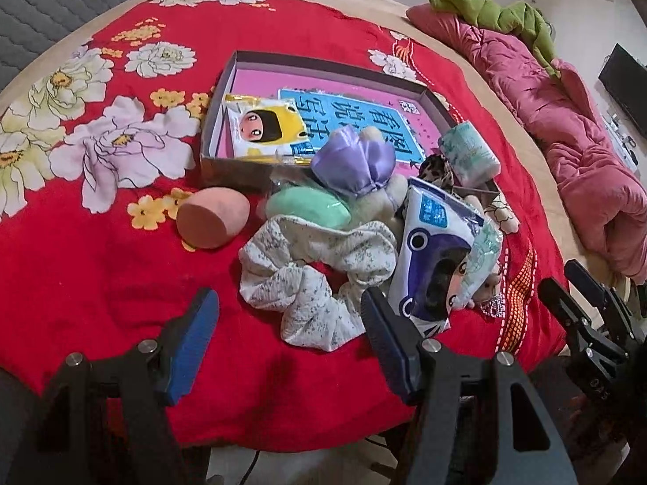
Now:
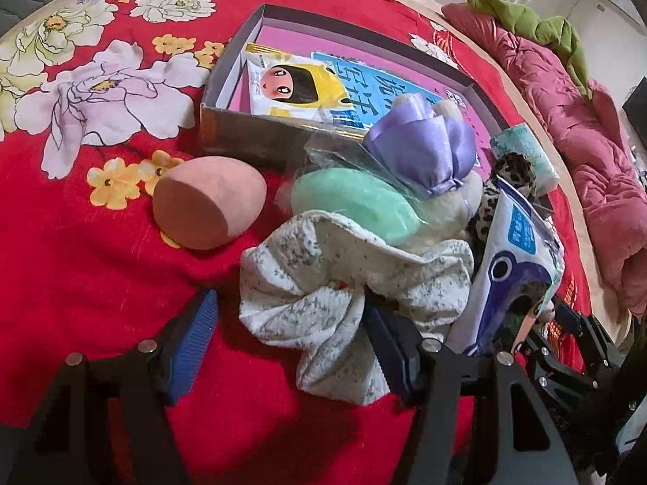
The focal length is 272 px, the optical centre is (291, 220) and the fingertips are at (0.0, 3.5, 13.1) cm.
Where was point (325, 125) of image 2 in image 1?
[286, 157]
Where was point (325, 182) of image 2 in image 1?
[285, 198]
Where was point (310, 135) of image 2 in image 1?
[273, 168]
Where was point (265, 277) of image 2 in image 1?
[252, 260]
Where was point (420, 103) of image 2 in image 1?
[348, 134]
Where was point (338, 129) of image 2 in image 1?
[296, 158]
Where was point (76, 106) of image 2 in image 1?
[105, 158]
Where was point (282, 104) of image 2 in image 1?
[256, 144]
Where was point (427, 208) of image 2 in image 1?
[356, 205]
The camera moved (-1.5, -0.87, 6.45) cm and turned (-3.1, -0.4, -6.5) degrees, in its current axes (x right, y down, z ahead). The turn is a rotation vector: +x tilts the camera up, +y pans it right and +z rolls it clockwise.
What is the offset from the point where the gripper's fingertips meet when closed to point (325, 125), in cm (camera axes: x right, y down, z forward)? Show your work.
Same point in image 1: (286, 157)
Lens distortion: small
Corrected for the turn = (286, 157) rotated by (3.1, 0.4, 6.5) degrees = (296, 141)
Shift in x = 296 - 325 = -29 px
Pixels from centre = 296 - 291 = 5 px
Depth = (focal length × move right - pixels from centre × move ahead) / shift = (272 × (-1.5) - 5 × 6.45) / (-29) = (-408 - 32.25) / (-29) = -440.25 / (-29) = 15.2 cm
Right of the camera ≈ 2.0 cm
Down from the camera ≈ -5.6 cm
Offset = (right, down, depth) - fingertips = (2.0, -5.6, 15.2) - (0.0, 3.5, 13.1) = (2.0, -9.1, 2.1) cm
Between the fingers? no
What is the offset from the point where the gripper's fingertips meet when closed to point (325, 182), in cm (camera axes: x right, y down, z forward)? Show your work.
Same point in image 1: (285, 198)
Lens distortion: small
Corrected for the turn = (285, 198) rotated by (3.1, 0.4, 6.5) degrees = (290, 183)
Shift in x = 290 - 325 = -35 px
Pixels from centre = 290 - 291 = -1 px
Depth = (focal length × move right - pixels from centre × move ahead) / shift = (272 × (-1.5) - (-1) × 6.45) / (-35) = (-408 - (-6.45)) / (-35) = -401.55 / (-35) = 11.5 cm
Right of the camera = (x - centre x) × depth / focal length = (325 - 291) × 11.5 / 272 = 1.4 cm
Down from the camera = (y - centre y) × depth / focal length = (182 - 220) × 11.5 / 272 = -1.6 cm
Offset = (right, down, depth) - fingertips = (1.4, -1.6, 11.5) - (0.0, 3.5, 13.1) = (1.4, -5.1, -1.6) cm
Between the fingers? no
